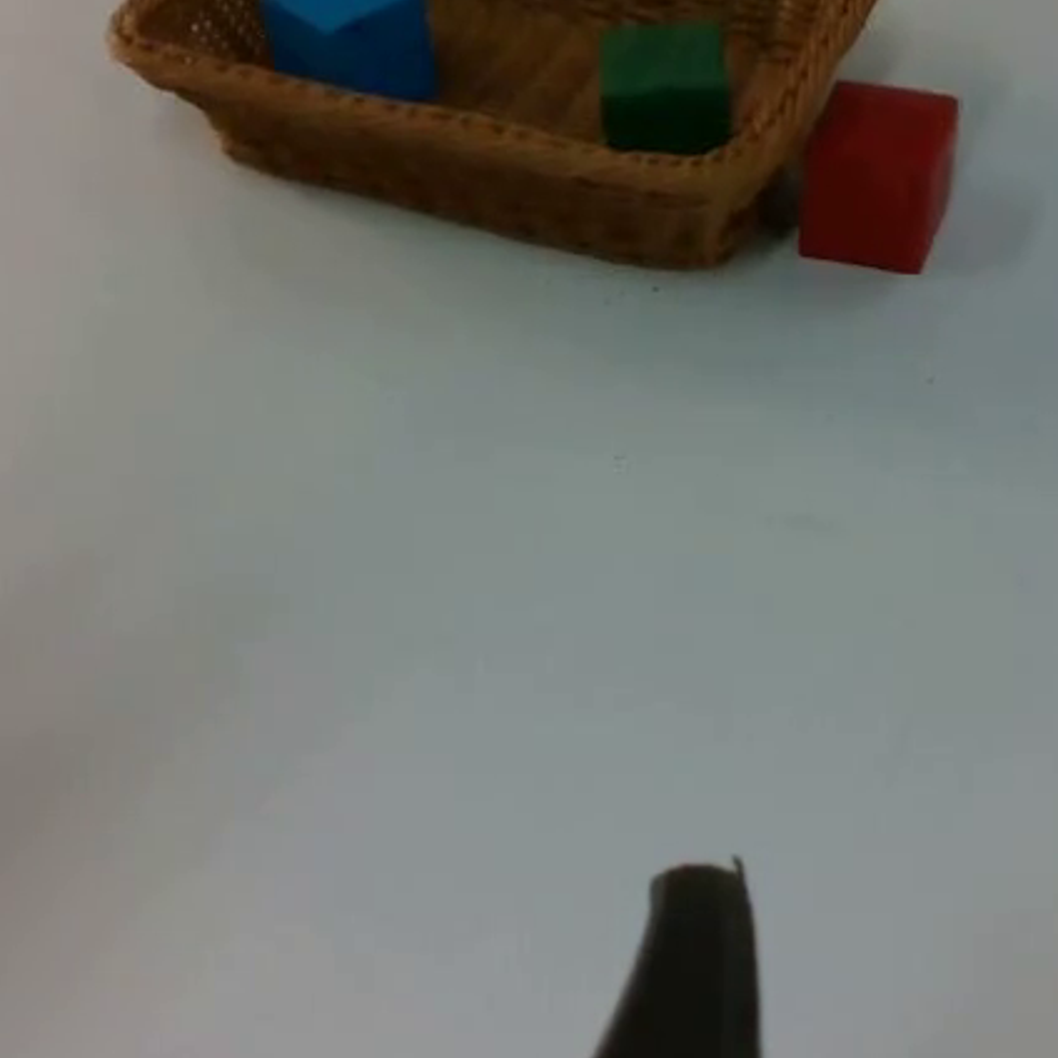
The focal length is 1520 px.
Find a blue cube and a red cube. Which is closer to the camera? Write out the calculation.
Blue cube: at (345, 21), depth ≈ 62.1 cm
Red cube: at (877, 165), depth ≈ 56.1 cm
Depths: 56.1 < 62.1
Closer to the camera: red cube
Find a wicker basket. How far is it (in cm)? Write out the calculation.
Position in the image: (505, 153)
Opposite edges: (170, 91), (824, 91)
Size in the image = 824 - 170 = 654 px
Physical size ≈ 25.9 cm
Distance from the camera = focal length · physical size / size in the image = 1520 · 25.9 / 654 = 60.2 cm
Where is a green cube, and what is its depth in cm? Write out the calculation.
Position in the image: (667, 78)
Opposite edges: (602, 88), (729, 88)
Size in the image = 729 - 602 = 127 px
Physical size ≈ 4.8 cm
Distance from the camera = focal length · physical size / size in the image = 1520 · 4.8 / 127 = 57.4 cm
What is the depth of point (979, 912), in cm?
41.9
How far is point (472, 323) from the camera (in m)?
0.592
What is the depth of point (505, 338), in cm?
58.4
